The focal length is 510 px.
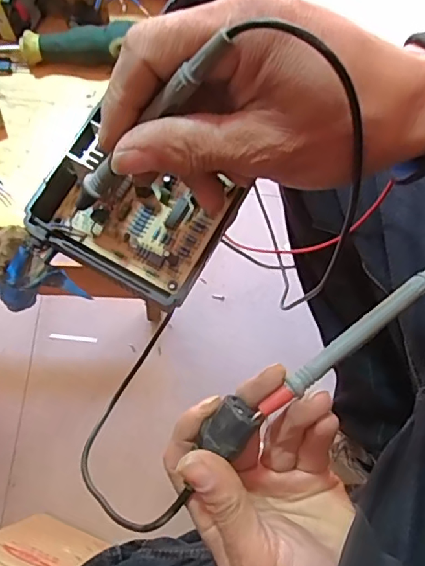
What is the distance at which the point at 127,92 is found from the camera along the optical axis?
21.2cm

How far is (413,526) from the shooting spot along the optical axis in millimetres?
342

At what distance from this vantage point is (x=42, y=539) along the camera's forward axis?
61.6 cm

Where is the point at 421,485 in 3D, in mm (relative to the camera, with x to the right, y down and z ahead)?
(145, 142, 359)

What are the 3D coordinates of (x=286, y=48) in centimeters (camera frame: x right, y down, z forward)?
(2.6, -8.5, 19.3)

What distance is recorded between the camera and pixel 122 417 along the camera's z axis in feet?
2.599

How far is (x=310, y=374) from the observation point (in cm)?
26.3

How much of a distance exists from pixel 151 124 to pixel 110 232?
0.315 ft

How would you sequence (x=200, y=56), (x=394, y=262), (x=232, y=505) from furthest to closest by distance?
(x=394, y=262) > (x=232, y=505) > (x=200, y=56)

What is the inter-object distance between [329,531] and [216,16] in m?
0.259

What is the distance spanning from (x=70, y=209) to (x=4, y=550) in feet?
1.375

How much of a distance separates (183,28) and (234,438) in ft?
0.610

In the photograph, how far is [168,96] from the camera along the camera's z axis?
0.685 feet

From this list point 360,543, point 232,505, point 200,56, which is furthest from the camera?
point 360,543

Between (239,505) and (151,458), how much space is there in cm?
56.1

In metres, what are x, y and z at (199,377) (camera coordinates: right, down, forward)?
(-0.022, 0.158, 0.841)

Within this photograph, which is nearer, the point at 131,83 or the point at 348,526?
the point at 131,83

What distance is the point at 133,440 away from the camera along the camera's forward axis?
78.3 centimetres

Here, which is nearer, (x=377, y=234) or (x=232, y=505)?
(x=232, y=505)

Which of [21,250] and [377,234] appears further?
[377,234]

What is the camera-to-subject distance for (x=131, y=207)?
0.302 meters

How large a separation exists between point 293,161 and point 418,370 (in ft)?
0.956

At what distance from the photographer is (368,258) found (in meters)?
0.497
